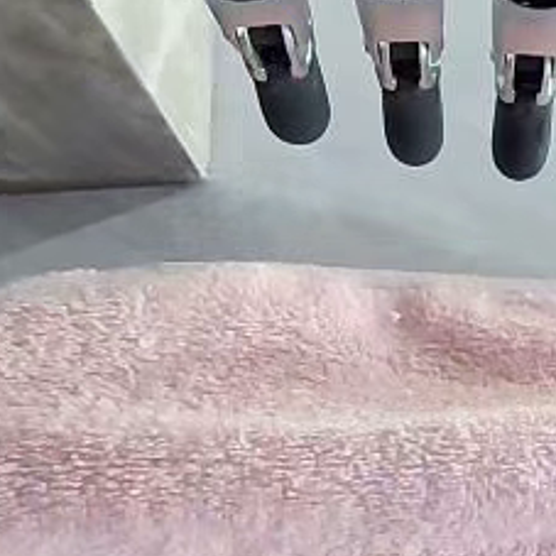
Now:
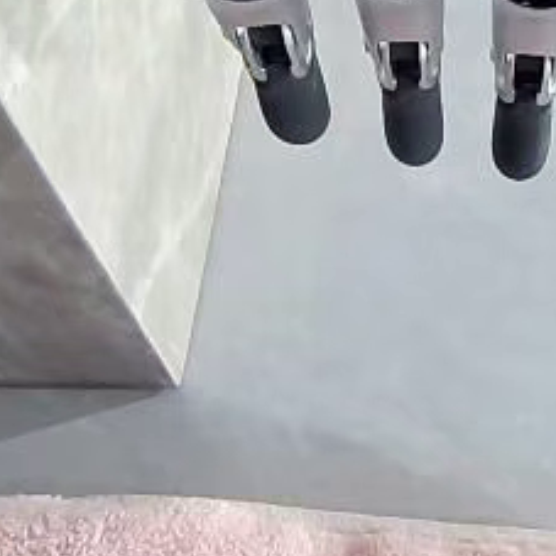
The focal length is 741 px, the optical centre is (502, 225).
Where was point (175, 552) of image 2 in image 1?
[222, 316]
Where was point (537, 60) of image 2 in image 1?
on the gripper
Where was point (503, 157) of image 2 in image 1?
on the gripper
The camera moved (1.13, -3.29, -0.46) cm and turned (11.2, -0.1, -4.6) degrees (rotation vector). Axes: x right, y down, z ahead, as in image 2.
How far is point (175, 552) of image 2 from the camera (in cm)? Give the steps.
Match in image 1: (222, 316)
Lens distortion: small
Without the rotation = (222, 316) rotated by (-11.2, 0.1, 4.6) degrees = (199, 444)
Parallax in y = 444 - 552 = -108 px
Pixels from centre = 444 - 225 = 219 px
Depth = (focal length * move down - pixels from centre * move ahead) / parallax = (741 * (-3.29) - 219 * (-0.46)) / (-108) = (-2437.89 - (-100.74)) / (-108) = -2337.15 / (-108) = 21.6 cm
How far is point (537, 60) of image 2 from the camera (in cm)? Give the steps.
Match in image 1: it moves with the camera, so can't triangulate
Depth: about 14.3 cm
